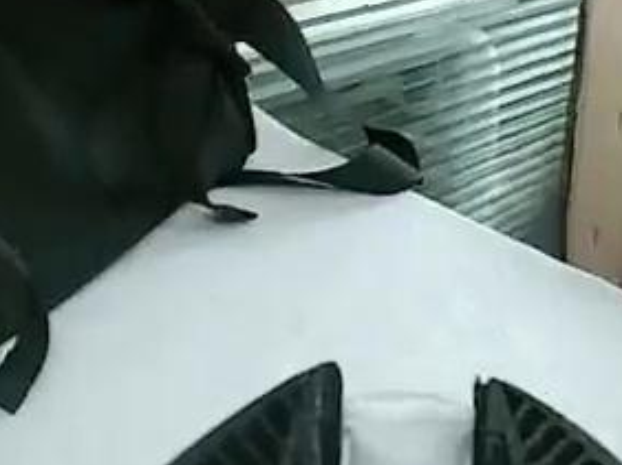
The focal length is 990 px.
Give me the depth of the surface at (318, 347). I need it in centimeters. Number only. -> 53.3
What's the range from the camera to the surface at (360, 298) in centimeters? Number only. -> 57.3
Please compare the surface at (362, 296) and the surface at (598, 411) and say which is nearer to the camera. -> surface at (598, 411)
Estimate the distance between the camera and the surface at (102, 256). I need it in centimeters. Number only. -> 59.9
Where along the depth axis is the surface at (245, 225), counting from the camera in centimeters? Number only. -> 64.4
